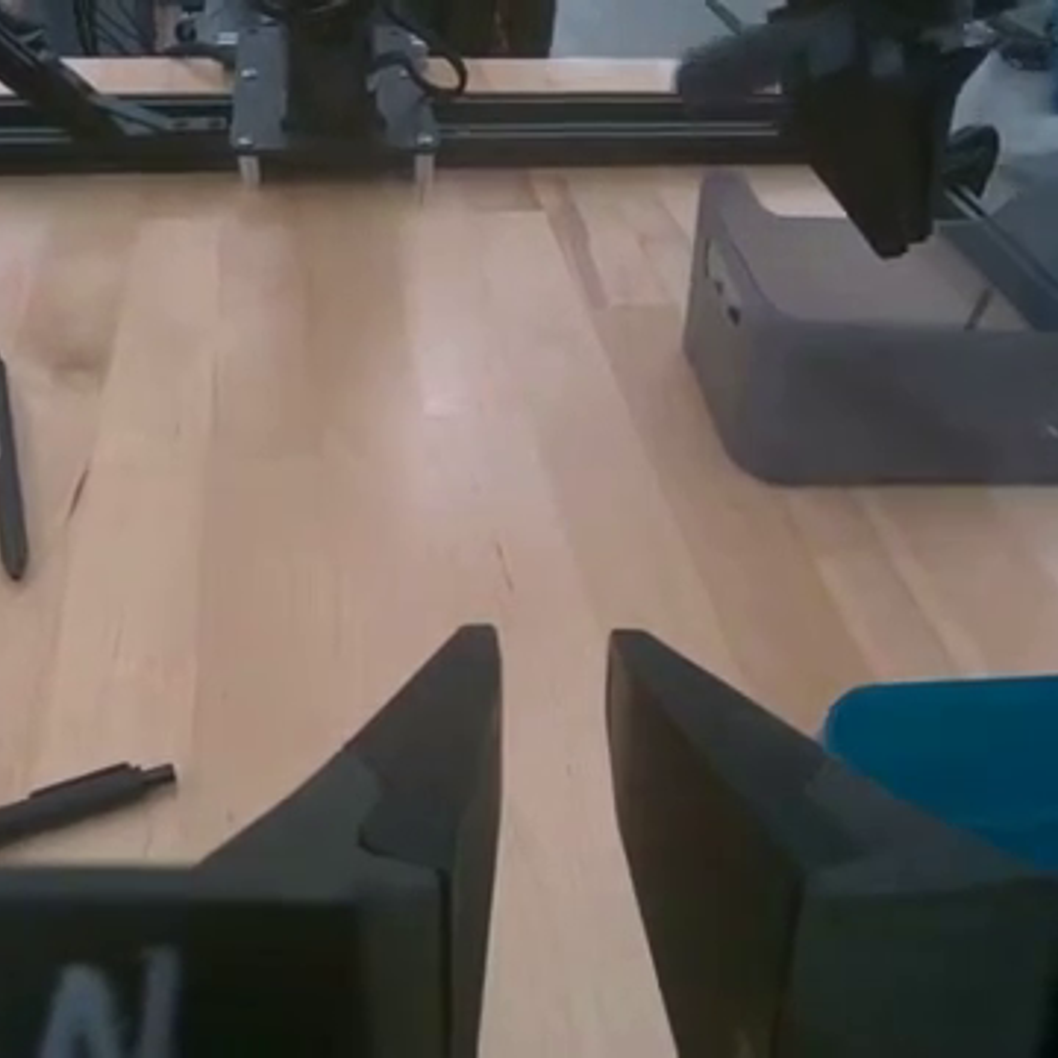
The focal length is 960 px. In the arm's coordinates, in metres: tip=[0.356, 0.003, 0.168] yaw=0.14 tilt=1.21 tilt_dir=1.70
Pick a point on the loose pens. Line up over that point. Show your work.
Loose pens: pixel (1, 456)
Going straight down, the gripper lands: below the image
Error right in the image ≈ -0.197 m
Error up in the image ≈ 0.239 m
Image right, in the arm's axes = (cos(yaw), sin(yaw)) = (cos(0.14), sin(0.14)) = (0.990, 0.140)
Image up, in the arm's axes = (-sin(yaw), cos(yaw)) = (-0.140, 0.990)
Move = error right × image right + error up × image up = -0.197 × (0.990, 0.140) + 0.239 × (-0.140, 0.990) = (-0.228, 0.209) m
New position = tip + move = (0.356, 0.003) + (-0.228, 0.209) = (0.128, 0.212) m
Distance to move = √((-0.228)² + 0.209²) = 0.309 m
Lined up before the move (within 0.02 m)? 0.309 ≥ 0.02, so no
